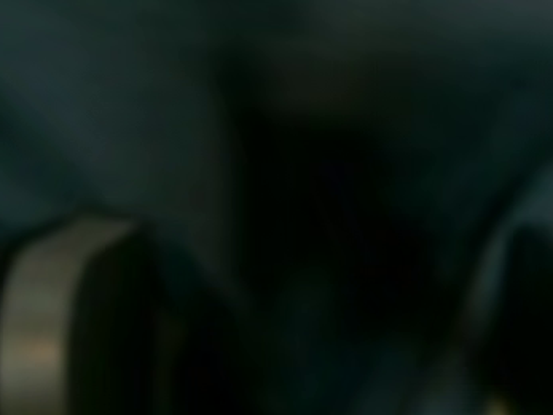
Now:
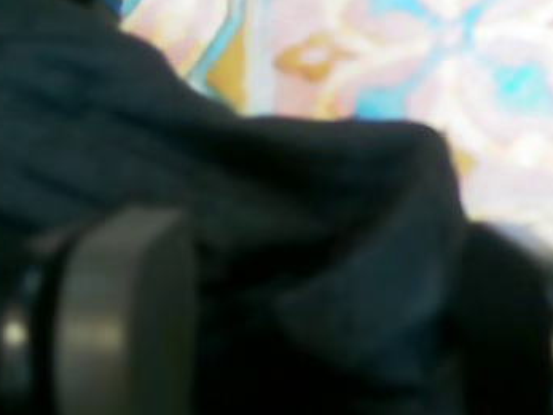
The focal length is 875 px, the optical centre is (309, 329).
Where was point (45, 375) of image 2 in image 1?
on the gripper
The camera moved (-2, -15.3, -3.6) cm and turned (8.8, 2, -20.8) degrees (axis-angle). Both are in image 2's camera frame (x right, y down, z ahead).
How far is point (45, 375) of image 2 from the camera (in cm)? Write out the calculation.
In image 1: it moves with the camera, so can't triangulate
Depth ≈ 8.5 cm
